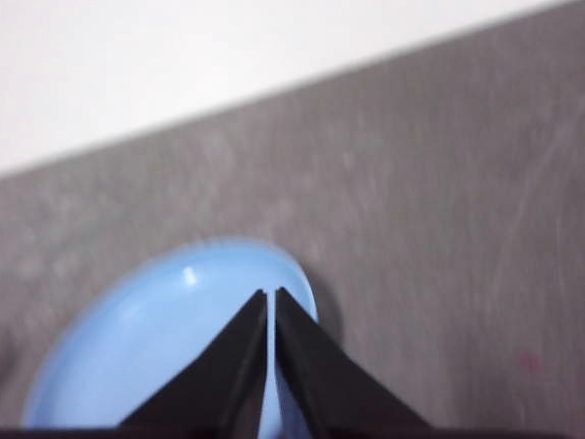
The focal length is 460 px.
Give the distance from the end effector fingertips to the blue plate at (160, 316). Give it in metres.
0.270 m

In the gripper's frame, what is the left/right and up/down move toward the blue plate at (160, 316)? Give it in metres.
0.087 m to the left and 0.153 m down

